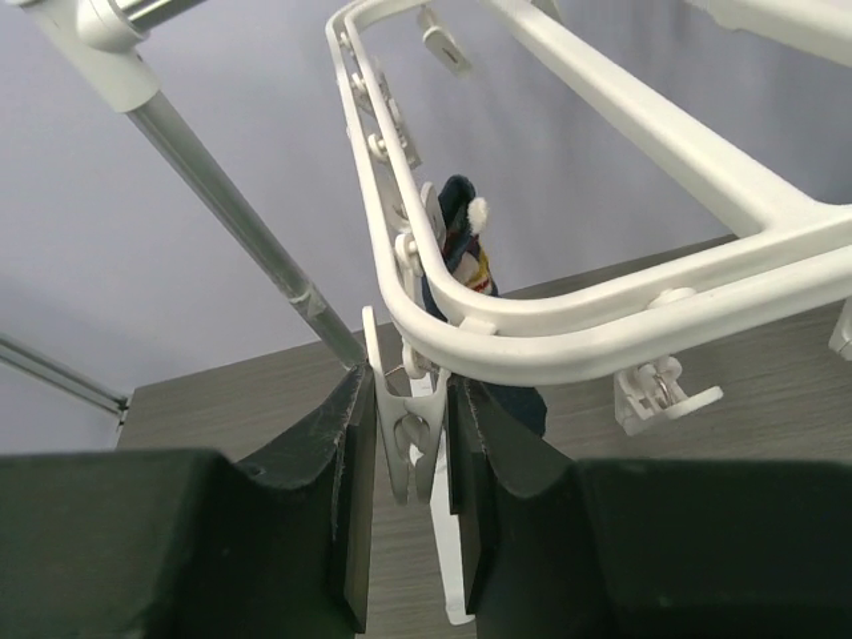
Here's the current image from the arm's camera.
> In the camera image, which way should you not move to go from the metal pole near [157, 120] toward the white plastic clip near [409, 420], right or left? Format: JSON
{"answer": "left"}
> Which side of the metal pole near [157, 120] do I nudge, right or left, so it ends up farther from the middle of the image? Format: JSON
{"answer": "right"}
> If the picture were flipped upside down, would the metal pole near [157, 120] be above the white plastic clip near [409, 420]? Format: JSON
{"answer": "no"}
